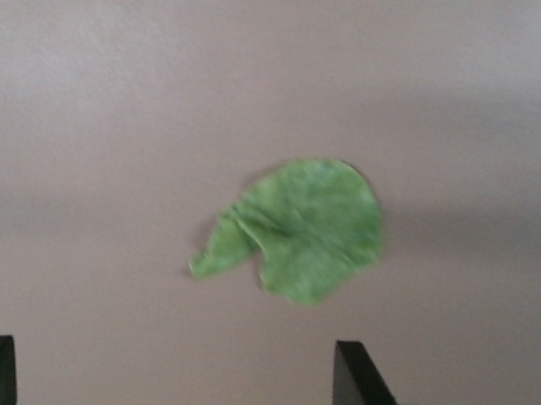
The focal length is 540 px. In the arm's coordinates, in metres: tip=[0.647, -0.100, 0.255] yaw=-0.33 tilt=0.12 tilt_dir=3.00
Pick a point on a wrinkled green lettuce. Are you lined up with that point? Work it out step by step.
Wrinkled green lettuce: pixel (312, 219)
Spot straight below the gripper: (235, 206)
Gap right in the image: about 0.058 m
Gap up in the image: about -0.010 m
Image right, in the arm's axes = (cos(yaw), sin(yaw)) = (cos(-0.33), sin(-0.33)) = (0.946, -0.324)
Image up, in the arm's axes = (-sin(yaw), cos(yaw)) = (0.324, 0.946)
Move = gap right * image right + gap up * image up = 0.058 * (0.946, -0.324) + (-0.010) * (0.324, 0.946) = (0.052, -0.028) m
Target = tip + move = (0.647, -0.100) + (0.052, -0.028) = (0.699, -0.128) m
Length of the move = sqrt(0.052^2 + (-0.028)^2) = 0.059 m
Lined up (within 0.02 m)? 0.059 >= 0.02, so no
